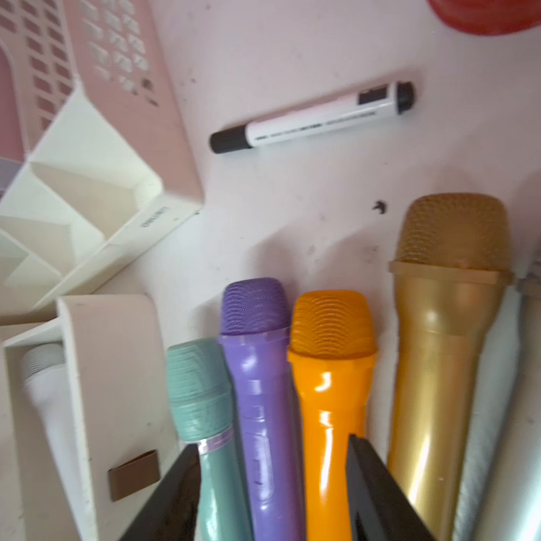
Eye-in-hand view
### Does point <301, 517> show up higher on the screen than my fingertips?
no

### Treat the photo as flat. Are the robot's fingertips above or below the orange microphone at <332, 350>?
below

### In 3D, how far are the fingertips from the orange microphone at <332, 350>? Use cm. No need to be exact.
7 cm

